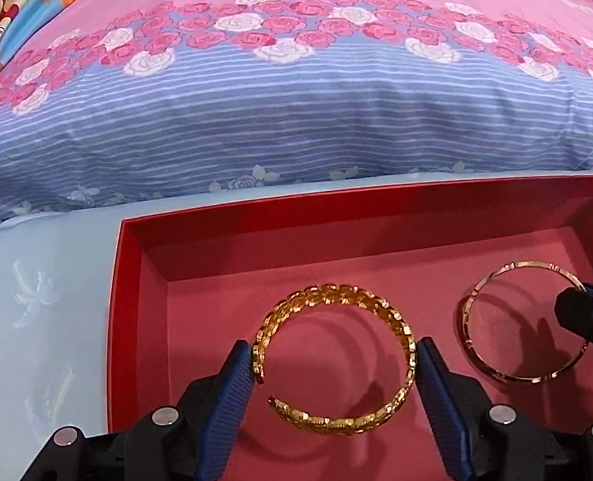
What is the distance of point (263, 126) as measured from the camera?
209mm

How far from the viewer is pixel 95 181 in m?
0.22

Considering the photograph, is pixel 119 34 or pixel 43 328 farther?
pixel 119 34

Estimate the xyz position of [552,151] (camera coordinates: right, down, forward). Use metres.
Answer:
(0.192, -0.070, 0.217)

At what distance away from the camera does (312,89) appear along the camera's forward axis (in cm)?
19.9

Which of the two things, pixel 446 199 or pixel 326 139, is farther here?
pixel 326 139

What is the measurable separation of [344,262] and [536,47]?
0.913ft

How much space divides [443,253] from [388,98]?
10.1 centimetres

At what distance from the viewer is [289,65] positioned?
0.20 metres

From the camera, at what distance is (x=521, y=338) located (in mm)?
142

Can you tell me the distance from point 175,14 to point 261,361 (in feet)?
0.94

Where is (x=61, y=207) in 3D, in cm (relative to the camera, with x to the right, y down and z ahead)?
(-17.9, -2.6, 23.1)

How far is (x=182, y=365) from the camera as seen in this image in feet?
0.47

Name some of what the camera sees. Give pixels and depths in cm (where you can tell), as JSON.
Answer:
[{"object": "thin gold bangle", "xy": [465, 331]}, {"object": "wide gold chain-pattern cuff", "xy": [331, 294]}, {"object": "big pillow", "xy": [331, 64], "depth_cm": 20.3}, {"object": "open red box", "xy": [361, 228], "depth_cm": 14.8}]

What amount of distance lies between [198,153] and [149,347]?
12.9cm

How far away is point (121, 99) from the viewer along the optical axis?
0.646ft

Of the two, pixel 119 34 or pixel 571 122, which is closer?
pixel 571 122

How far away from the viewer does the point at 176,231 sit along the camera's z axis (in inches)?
5.34
